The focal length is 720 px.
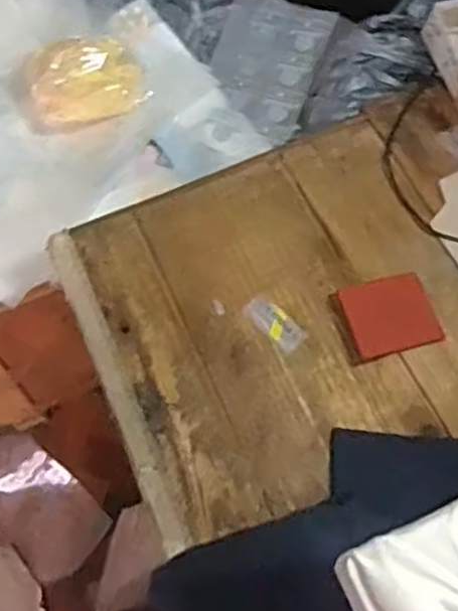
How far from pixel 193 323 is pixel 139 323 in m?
0.058

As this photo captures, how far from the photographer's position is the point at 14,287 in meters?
0.857

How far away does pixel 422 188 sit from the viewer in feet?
2.727

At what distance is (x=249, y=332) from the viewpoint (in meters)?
0.773

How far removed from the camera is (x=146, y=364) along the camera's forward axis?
76.4 centimetres

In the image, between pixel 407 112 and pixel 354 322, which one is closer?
pixel 354 322

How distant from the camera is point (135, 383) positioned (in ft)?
2.481

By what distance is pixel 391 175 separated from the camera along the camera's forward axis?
83.2cm

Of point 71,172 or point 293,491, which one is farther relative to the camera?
point 71,172

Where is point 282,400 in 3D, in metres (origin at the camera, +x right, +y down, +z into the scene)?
(0.051, 0.090, 0.757)

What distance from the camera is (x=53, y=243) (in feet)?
2.612

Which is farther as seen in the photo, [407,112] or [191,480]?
[407,112]

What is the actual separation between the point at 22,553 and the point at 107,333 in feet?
2.487

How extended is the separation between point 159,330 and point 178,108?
32.1 centimetres

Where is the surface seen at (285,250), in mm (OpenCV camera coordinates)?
(60, -63, 800)

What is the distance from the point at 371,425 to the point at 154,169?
15.84 inches

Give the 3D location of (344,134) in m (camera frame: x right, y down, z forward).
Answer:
(0.142, -0.212, 0.879)

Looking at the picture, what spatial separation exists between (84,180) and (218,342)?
11.19 inches

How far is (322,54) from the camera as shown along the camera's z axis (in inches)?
36.94

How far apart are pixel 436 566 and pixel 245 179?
449 millimetres

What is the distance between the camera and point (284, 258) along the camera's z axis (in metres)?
0.797
